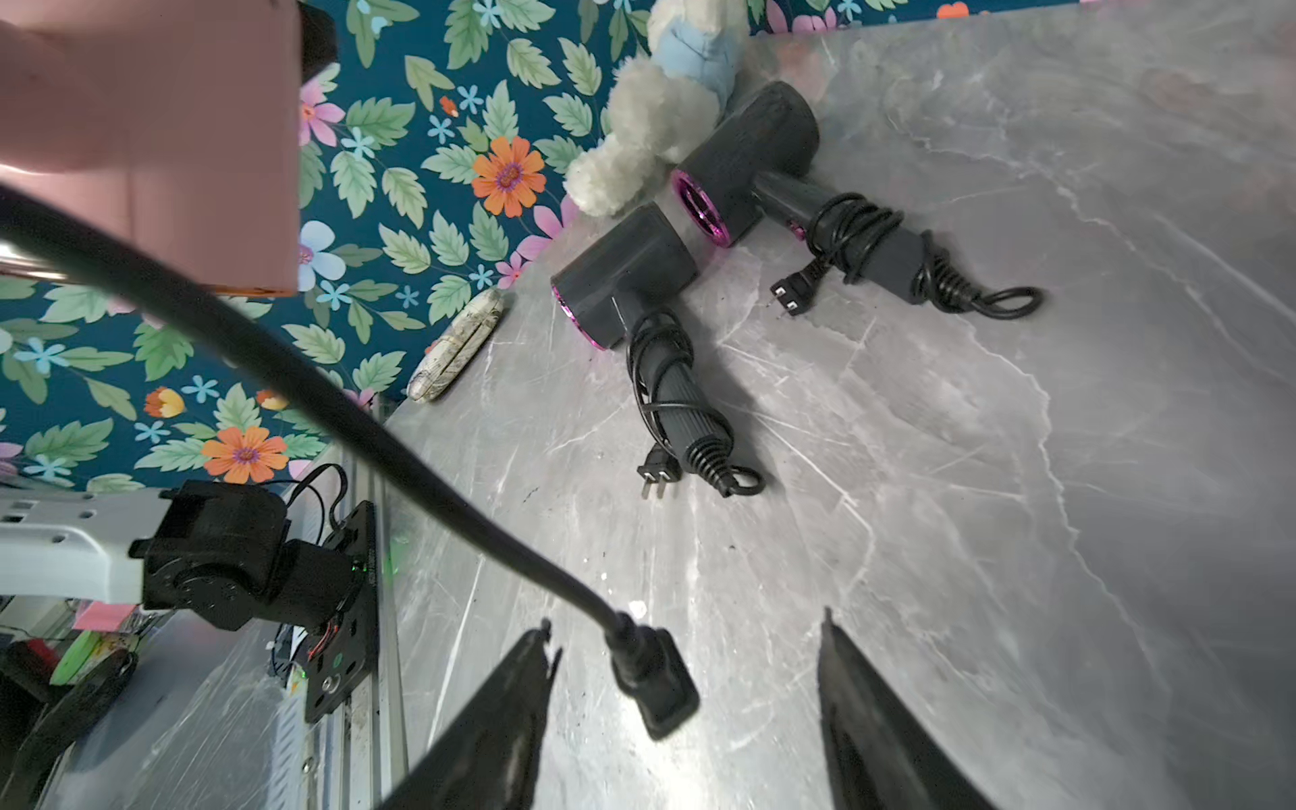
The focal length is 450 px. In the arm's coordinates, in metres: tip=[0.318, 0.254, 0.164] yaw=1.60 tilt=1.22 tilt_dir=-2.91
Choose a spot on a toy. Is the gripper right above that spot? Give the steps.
Toy: pixel (668, 99)
Where the gripper would land: (844, 735)
Offset right in the picture ~ -0.024 m
Offset up in the picture ~ 0.416 m
Picture right, in the arm's axes = (cos(yaw), sin(yaw)) = (cos(1.60), sin(1.60)) = (-0.029, 1.000)
Picture up, in the arm's axes = (-sin(yaw), cos(yaw)) = (-1.000, -0.029)
Move = offset right * picture right + offset up * picture up = -0.024 * (-0.029, 1.000) + 0.416 * (-1.000, -0.029) = (-0.415, -0.036) m
New position = tip + move = (0.318, 0.254) + (-0.415, -0.036) = (-0.097, 0.218) m
Length of the move = sqrt((-0.415)**2 + (-0.036)**2) = 0.417 m
Lined up (within 0.02 m)? 0.417 >= 0.02, so no
